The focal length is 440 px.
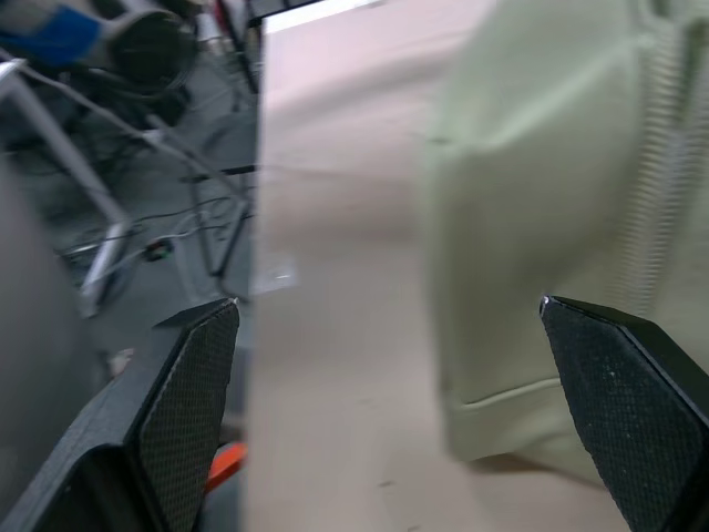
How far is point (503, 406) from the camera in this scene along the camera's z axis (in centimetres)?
14.5

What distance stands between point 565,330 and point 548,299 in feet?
0.037

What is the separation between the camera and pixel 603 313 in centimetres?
8.4

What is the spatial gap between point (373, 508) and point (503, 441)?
0.057 metres

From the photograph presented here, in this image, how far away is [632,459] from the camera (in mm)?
70

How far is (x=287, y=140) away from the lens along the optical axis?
390 mm

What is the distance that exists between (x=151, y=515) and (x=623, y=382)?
0.078 meters

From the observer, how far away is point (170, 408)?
0.215 ft

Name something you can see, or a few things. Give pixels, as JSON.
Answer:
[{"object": "pouch", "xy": [554, 221]}]

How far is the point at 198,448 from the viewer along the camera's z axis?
0.074 metres

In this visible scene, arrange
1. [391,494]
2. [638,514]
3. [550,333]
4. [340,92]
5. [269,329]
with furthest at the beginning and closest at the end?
1. [340,92]
2. [269,329]
3. [391,494]
4. [550,333]
5. [638,514]

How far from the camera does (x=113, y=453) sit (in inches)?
2.24

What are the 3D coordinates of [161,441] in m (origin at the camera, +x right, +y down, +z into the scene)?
(-0.027, 0.025, 0.063)

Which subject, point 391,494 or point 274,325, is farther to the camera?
point 274,325

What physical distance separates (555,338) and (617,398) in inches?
0.96

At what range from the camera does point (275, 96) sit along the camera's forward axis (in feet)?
1.486

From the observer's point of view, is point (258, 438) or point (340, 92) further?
point (340, 92)

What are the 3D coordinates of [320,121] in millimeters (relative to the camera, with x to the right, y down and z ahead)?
(-27, -134, 401)
